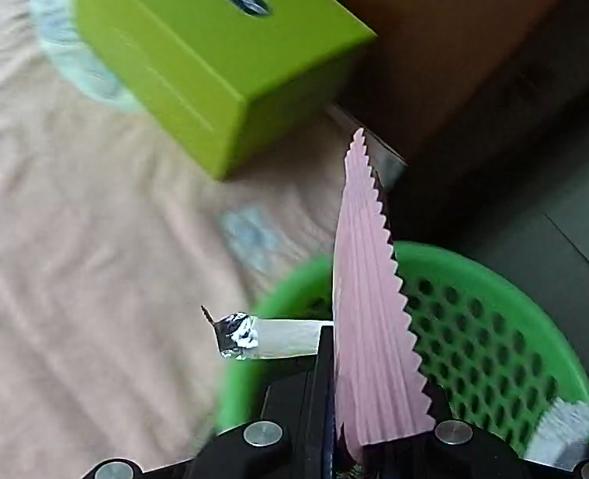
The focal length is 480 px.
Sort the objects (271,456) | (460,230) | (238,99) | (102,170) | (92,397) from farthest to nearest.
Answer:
(460,230) → (102,170) → (238,99) → (92,397) → (271,456)

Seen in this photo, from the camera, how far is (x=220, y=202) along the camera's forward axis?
1.094 ft

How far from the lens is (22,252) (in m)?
0.258

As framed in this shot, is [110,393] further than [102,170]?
No

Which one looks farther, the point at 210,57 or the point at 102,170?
the point at 102,170

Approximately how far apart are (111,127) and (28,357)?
17.6 centimetres

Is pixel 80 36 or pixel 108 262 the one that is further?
pixel 80 36

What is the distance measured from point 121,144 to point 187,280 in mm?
115

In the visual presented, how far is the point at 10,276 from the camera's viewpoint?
9.80 inches

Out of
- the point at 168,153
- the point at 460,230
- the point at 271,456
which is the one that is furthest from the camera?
the point at 460,230

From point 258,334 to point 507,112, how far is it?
2.055ft

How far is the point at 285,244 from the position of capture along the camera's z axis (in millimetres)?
336

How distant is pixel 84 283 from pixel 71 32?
0.238 m

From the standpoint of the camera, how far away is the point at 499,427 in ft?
1.210

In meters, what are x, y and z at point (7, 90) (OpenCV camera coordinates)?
(-0.224, -0.110, 0.306)

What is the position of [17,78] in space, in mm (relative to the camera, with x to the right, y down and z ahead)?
(-221, -122, 315)

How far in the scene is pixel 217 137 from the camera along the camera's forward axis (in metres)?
0.305

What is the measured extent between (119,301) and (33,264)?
59 millimetres

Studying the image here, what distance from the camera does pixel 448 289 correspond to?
0.353m

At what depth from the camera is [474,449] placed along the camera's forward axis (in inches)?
2.84

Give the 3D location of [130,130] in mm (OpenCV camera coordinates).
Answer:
(-123, -79, 333)

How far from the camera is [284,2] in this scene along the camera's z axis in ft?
1.046
